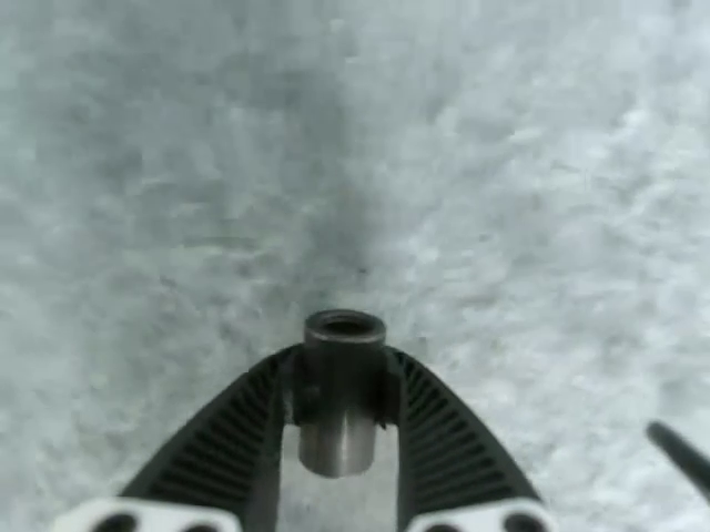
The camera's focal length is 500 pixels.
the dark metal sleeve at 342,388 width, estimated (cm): 1.6
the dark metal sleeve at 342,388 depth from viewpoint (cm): 11.0
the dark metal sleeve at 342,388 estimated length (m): 0.038
